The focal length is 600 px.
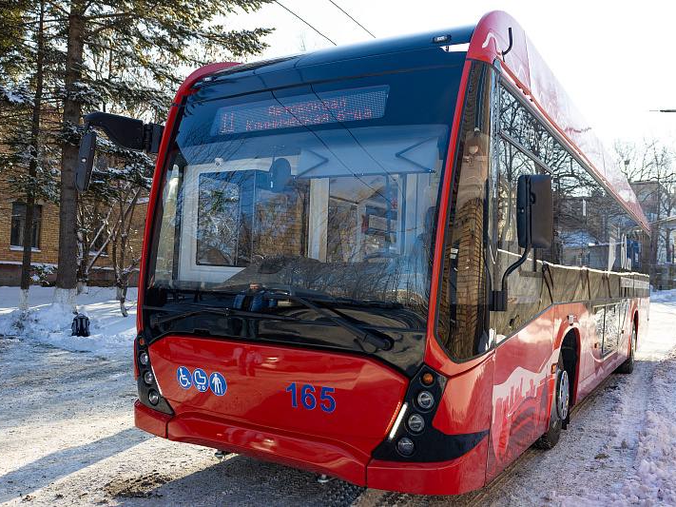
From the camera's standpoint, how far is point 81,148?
4.30 metres

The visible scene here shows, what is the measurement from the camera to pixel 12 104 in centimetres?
1318

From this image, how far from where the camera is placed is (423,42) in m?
3.45

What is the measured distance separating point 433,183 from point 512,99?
3.24 feet

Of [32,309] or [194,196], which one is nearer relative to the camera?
[194,196]

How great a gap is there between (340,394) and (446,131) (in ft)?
4.99

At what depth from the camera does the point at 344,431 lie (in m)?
3.23

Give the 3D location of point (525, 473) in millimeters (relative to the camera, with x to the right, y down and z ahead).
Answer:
(1442, 1690, 4575)

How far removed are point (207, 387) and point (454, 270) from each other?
5.49 feet

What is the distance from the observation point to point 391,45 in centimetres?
357

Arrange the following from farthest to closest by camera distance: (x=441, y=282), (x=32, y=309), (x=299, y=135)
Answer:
(x=32, y=309) > (x=299, y=135) > (x=441, y=282)

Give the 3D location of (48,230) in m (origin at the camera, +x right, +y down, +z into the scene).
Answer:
(-12.43, -0.98, 26.10)

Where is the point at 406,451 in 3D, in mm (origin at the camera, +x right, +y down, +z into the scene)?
(356, 1027, 3103)

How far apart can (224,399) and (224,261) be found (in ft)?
2.77

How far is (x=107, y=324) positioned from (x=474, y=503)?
1258 cm

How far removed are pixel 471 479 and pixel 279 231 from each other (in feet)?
5.78

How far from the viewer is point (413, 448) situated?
3.09m

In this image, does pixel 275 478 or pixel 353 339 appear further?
pixel 275 478

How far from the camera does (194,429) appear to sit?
371 cm

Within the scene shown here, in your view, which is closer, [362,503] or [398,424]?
[398,424]

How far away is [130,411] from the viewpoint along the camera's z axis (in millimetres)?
6392

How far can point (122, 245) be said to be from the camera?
754 inches

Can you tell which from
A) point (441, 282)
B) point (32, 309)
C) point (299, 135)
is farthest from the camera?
point (32, 309)
